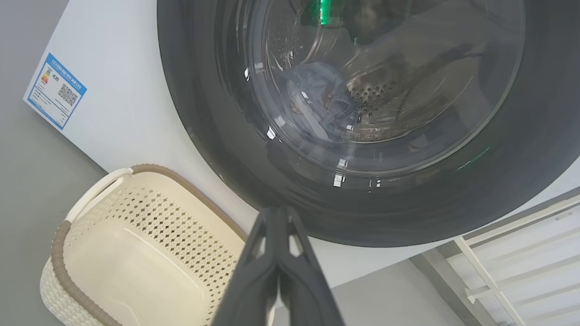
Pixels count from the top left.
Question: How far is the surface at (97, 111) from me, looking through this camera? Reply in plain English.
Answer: The distance from the camera to the surface at (97, 111) is 46.7 cm.

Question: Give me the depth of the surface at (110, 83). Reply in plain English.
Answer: The camera's distance to the surface at (110, 83) comes out to 43.9 cm.

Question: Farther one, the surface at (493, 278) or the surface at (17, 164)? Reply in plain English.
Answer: Comparing the surface at (493, 278) with the surface at (17, 164), the object at greater depth is the surface at (493, 278).

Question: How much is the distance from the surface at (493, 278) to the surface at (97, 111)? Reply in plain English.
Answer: The distance from the surface at (493, 278) to the surface at (97, 111) is 201.3 cm.

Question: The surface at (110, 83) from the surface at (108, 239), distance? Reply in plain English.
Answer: Measured point to point, the surface at (110, 83) and the surface at (108, 239) are 25.0 cm apart.

